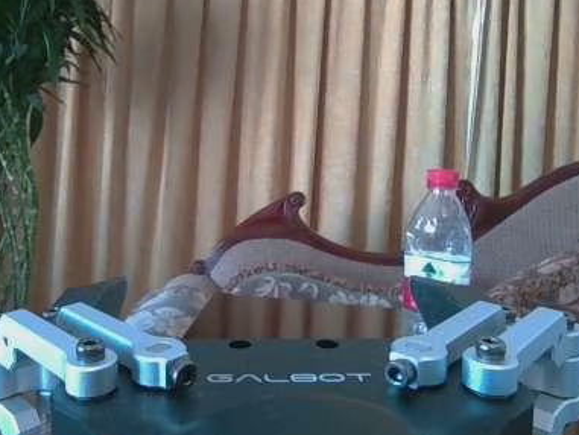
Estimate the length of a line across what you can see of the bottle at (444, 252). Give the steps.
Actual size ≈ 6.5 cm
Edges: (405, 251), (471, 254)
Size in the image = √((471 - 405)² + (254 - 251)²) = 66 px
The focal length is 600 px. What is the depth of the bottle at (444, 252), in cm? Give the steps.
Distance = focal length · actual size / size in the image = 600 · 6.5 / 66 = 59.1 cm
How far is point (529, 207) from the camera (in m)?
1.951
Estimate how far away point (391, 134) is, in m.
2.511
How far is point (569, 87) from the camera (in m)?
2.482
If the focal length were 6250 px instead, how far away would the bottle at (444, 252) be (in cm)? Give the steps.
Distance = focal length · actual size / size in the image = 6250 · 6.5 / 66 = 615.5 cm
